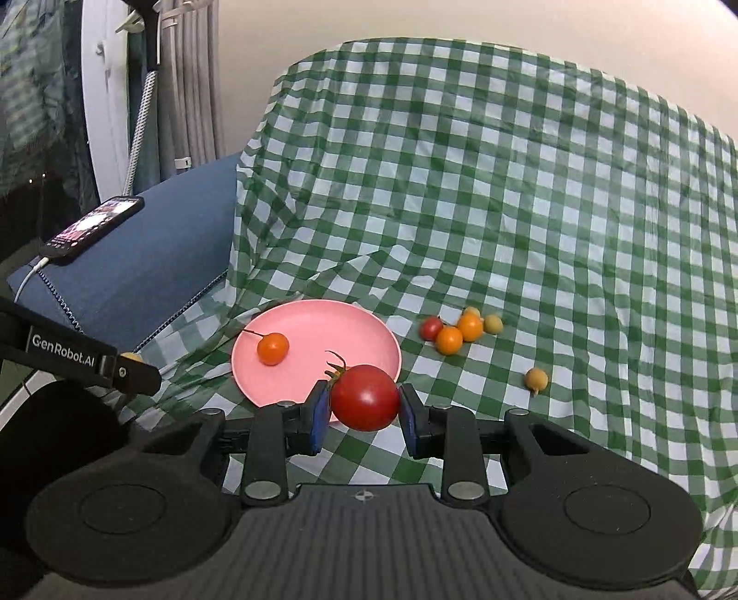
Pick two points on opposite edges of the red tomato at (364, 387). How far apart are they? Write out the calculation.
Actual span ≈ 2.8 cm
Edges: (364, 364), (365, 431)
Apparent span = √((365 − 364)² + (431 − 364)²) = 67 px
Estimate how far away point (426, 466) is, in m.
0.310
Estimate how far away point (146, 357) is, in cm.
33.9
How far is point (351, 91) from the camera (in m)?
0.623
